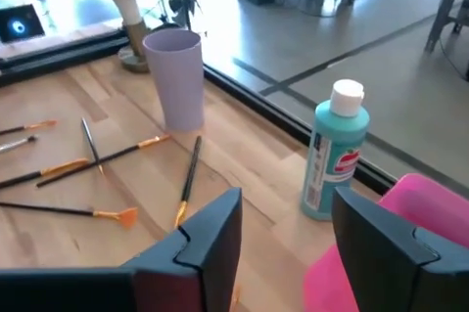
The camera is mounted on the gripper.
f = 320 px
**Question:** Tell me the distance from the camera to the blue bottle. Answer in a sentence.
**Answer:** The scene depth at the blue bottle is 0.282 m.

**Question:** How wide does the blue bottle measure? Answer in a sentence.
**Answer:** The real-world width of the blue bottle is close to 0.048 m.

